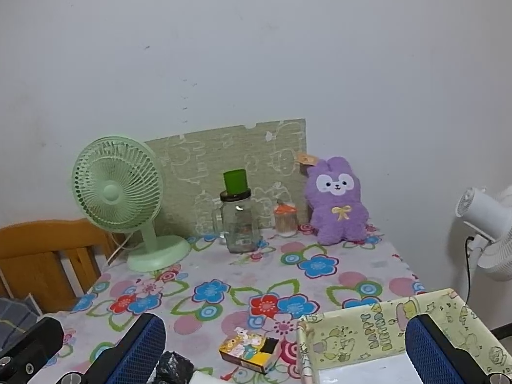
- sensor-to-purple plush rabbit at (339,216) distance (cm): 67.3
- object width the purple plush rabbit at (339,216) (cm): 11.9
- line length the white fan at (510,222) to the yellow patterned box at (337,339) (cm): 63.8
